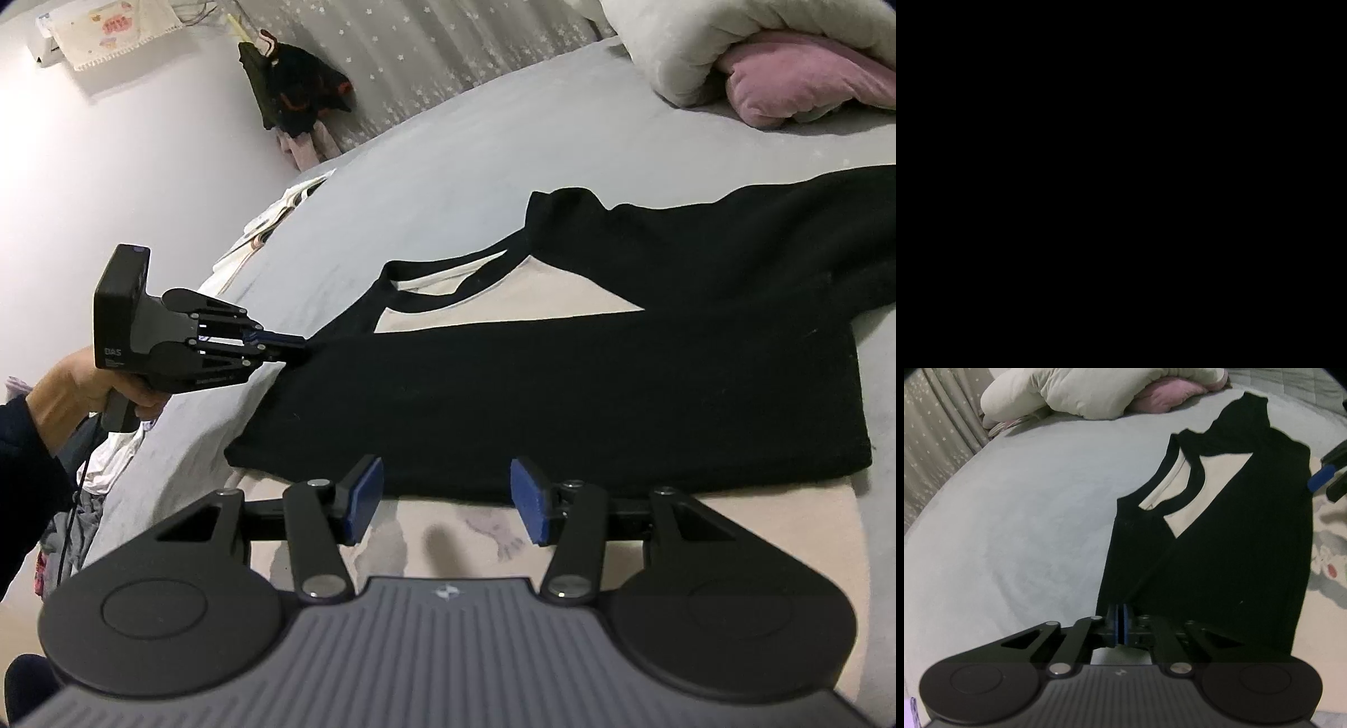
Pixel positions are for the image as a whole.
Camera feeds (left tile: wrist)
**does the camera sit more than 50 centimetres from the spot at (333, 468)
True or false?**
false

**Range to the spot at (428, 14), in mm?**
1623 millimetres

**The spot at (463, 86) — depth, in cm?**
193.2 centimetres

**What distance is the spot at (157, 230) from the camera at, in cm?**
159.0 centimetres

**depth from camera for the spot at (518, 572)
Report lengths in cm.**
14.4 centimetres

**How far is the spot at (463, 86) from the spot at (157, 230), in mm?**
1772 millimetres

